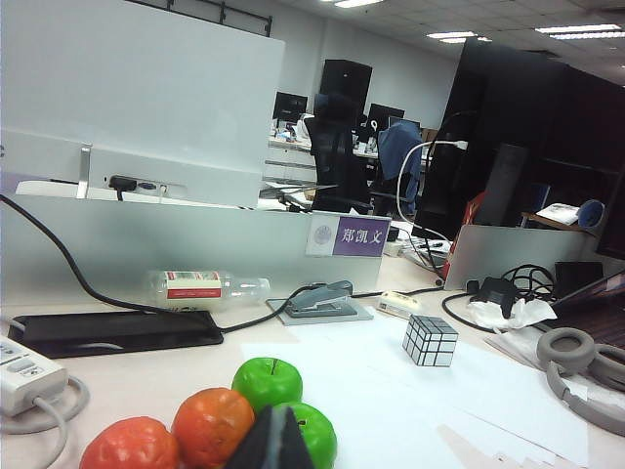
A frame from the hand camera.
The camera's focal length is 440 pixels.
**Question:** I want to know how far the surface at <527, 312> is from the white power strip seen at <25, 375>. (Unit: m) Answer in JSON.
**Answer:** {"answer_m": 0.842}

**Question:** Which one's nearer, the surface at <570, 151> or the white power strip seen at <25, 375>? Answer in JSON.
**Answer:** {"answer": "white power strip seen at <25, 375>"}

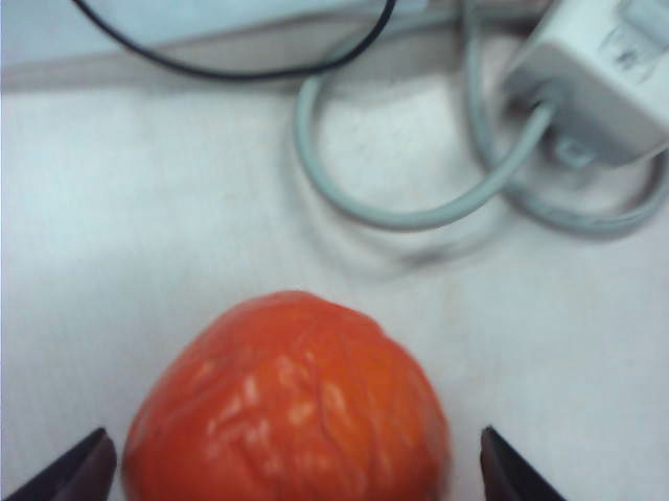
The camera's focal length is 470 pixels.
**Question:** I want to know how far the orange seen at <287, 401> is from the surface at <174, 198>. (Unit: m) Answer in JSON.
**Answer:** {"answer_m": 0.101}

**Question:** Which one's nearer, the surface at <627, 476> or the orange seen at <287, 401>? Answer in JSON.
**Answer:** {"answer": "orange seen at <287, 401>"}

